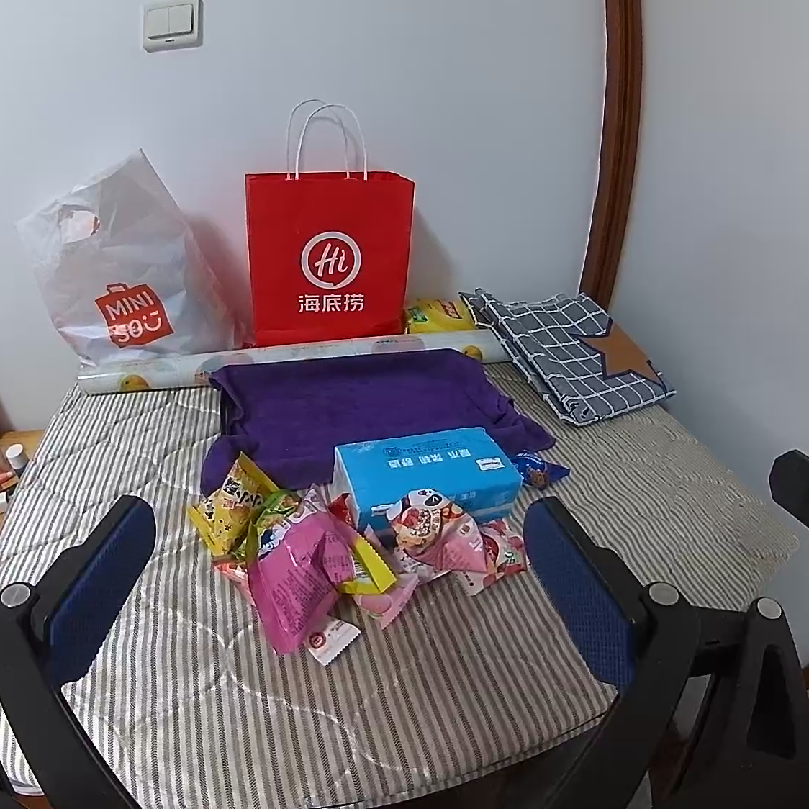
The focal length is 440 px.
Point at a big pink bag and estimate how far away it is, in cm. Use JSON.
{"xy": [295, 576], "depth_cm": 26.7}
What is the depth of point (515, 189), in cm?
70.8
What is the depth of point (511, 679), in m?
0.246
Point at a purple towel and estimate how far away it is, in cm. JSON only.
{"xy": [363, 399], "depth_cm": 57.2}
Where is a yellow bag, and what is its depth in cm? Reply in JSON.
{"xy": [234, 505], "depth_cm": 35.7}
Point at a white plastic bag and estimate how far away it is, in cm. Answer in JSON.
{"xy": [119, 276], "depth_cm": 50.8}
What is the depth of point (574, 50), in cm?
56.7
